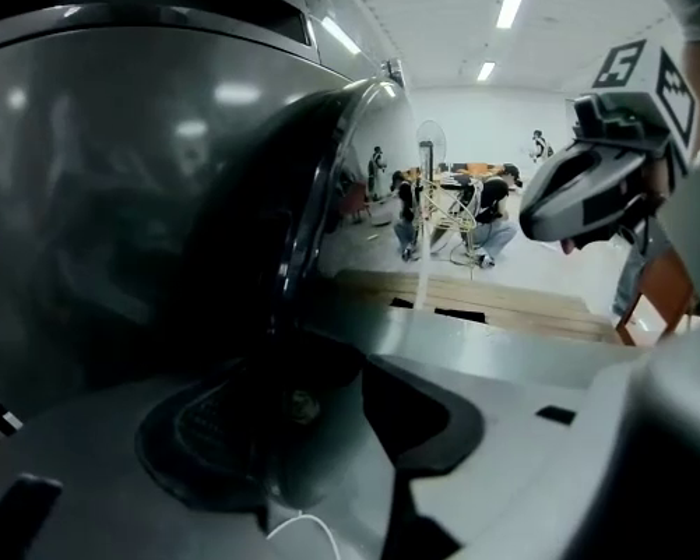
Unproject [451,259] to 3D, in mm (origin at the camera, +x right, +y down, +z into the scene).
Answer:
(982, -182, 1972)

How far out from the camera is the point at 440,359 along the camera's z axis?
0.711 m

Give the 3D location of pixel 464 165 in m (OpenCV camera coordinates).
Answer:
(3.048, -2.816, 4.735)

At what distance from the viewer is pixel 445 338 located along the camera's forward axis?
2.659 feet

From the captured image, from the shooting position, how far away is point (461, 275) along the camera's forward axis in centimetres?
158.4

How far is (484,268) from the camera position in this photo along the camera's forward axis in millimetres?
1697

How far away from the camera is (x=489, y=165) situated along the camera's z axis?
4.481 meters

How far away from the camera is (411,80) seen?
411.6 cm

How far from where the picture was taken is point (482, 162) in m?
4.616

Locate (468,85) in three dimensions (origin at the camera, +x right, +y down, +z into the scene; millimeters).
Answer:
(3320, -4769, 3844)

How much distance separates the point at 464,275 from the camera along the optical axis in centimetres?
158.5

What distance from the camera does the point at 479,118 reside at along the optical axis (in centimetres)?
417.5
